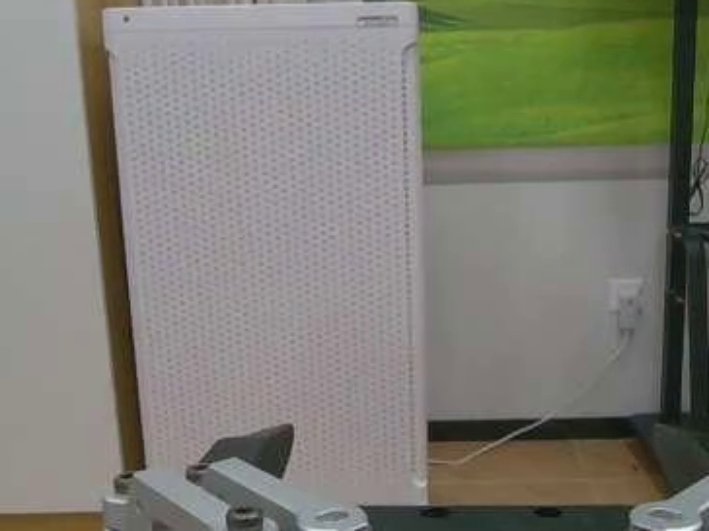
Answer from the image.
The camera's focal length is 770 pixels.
Query: need distance the surface at column 371, row 150 to the surface at column 452, row 358
Use m.
Result: 0.78m
Query: Given the surface at column 260, row 49 and the surface at column 639, row 368, return the one closer to the camera.
Result: the surface at column 260, row 49
Query: What's the camera's distance to the surface at column 371, row 150 (m)?
Result: 1.39m
Query: Along the viewing direction, how far away is the surface at column 10, row 172 (m)?
Result: 1.49m
